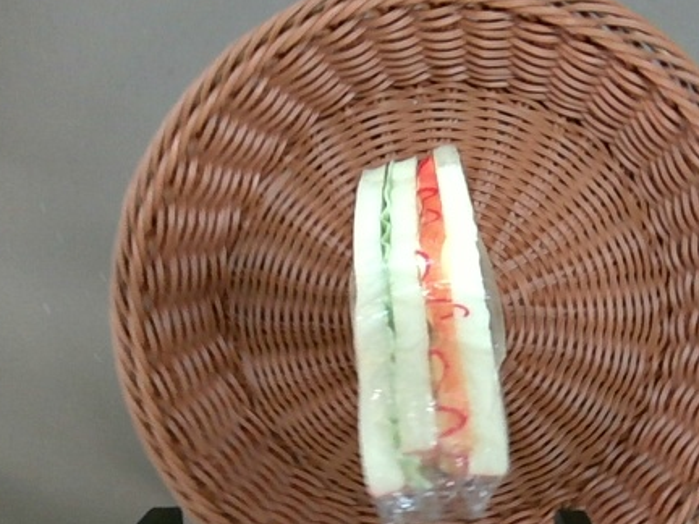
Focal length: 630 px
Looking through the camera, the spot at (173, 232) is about 29 cm away.
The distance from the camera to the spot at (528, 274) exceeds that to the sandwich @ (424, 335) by 9 cm.
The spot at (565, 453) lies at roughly 30 cm from the camera.
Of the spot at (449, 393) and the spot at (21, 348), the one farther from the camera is the spot at (21, 348).
